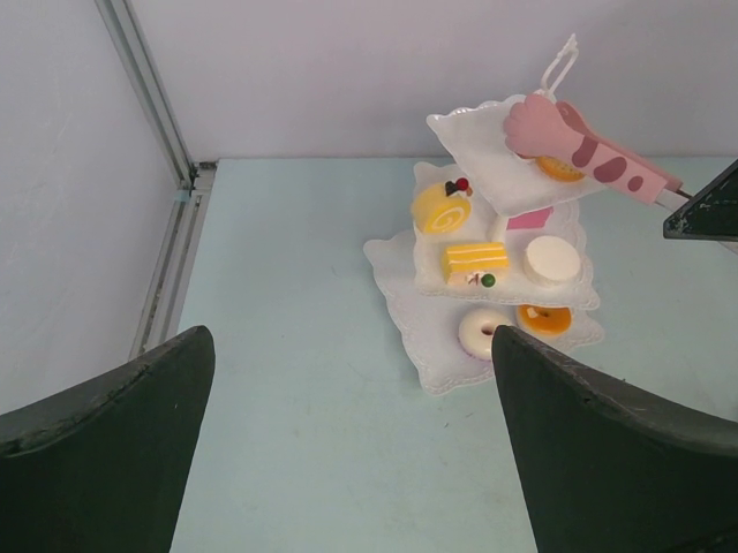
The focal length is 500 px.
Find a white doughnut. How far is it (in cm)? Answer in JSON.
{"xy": [554, 264], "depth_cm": 51.7}
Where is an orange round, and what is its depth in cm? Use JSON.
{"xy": [550, 323], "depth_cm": 61.4}
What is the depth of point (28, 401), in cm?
49.2
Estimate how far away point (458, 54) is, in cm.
68.2
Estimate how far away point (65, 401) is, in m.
0.09
